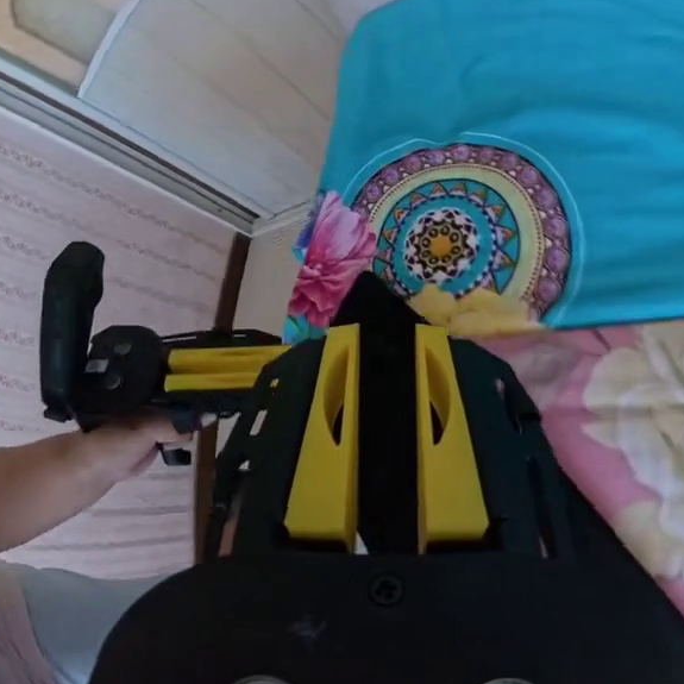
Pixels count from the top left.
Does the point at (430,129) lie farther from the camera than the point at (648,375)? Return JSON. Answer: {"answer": true}
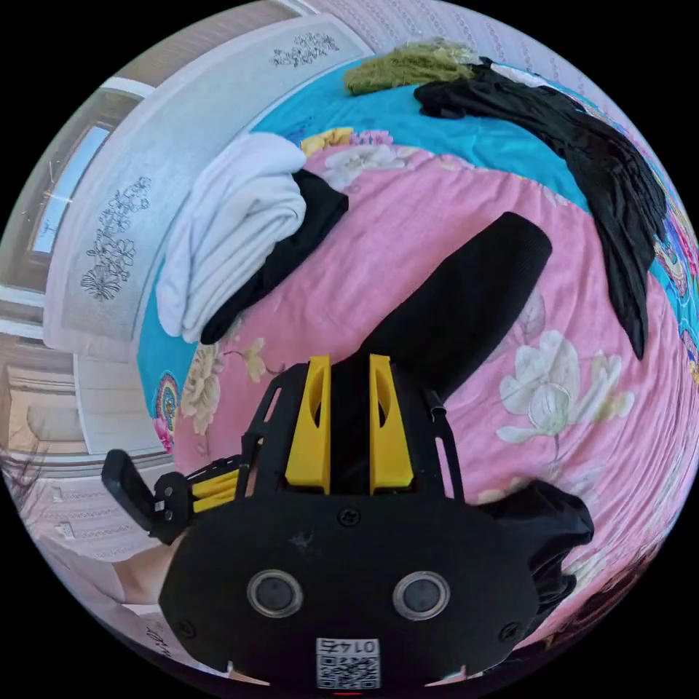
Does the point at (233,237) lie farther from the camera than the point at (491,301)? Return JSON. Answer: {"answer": true}
